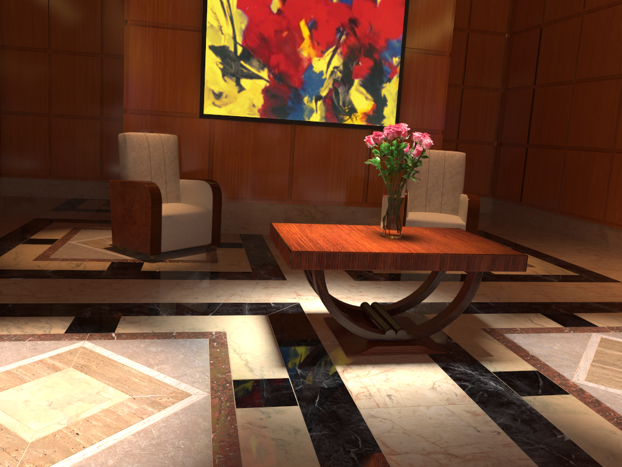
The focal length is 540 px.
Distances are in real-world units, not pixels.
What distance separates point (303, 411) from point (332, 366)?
1.43 feet

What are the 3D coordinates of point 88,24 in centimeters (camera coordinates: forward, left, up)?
(684, 283, 238)

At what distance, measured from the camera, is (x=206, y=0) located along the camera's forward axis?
495cm

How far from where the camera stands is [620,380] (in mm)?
2519

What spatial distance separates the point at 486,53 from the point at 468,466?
285 inches

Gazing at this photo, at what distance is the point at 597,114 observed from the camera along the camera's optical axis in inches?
242

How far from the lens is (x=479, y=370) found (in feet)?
8.32

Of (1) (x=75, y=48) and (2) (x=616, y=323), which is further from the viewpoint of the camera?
(1) (x=75, y=48)

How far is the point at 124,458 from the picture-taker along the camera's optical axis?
5.58ft

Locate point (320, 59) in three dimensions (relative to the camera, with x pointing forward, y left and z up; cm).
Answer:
(525, -9, 149)

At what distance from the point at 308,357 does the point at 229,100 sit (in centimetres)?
322

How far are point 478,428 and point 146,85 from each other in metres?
4.22

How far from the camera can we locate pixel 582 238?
639 cm

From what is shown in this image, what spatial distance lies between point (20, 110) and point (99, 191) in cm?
138

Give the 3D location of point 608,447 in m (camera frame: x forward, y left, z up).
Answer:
(1.94, -1.07, -0.85)

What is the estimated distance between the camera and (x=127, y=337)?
2.65 metres

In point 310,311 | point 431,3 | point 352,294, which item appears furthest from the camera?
point 431,3

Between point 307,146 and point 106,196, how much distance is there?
3.31 metres

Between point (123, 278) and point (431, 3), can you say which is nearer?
point (123, 278)

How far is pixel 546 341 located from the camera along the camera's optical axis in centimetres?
296

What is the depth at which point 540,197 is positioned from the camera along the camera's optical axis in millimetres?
7118

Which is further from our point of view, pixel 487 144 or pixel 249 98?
pixel 487 144

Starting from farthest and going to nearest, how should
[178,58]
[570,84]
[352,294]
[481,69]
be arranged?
[481,69] → [570,84] → [178,58] → [352,294]
